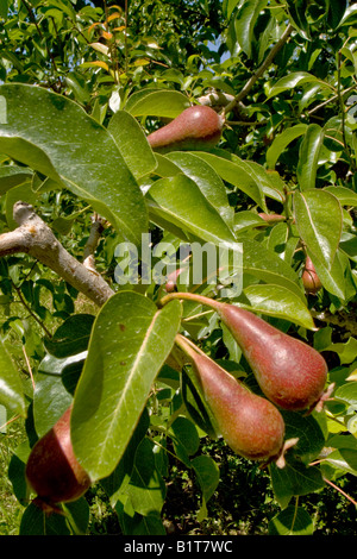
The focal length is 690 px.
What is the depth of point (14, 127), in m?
0.33
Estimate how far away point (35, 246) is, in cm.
37.3
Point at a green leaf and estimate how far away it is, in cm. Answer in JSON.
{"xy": [119, 377], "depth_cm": 32.9}
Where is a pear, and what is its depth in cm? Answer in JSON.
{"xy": [238, 410], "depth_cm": 35.7}
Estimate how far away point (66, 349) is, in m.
0.41
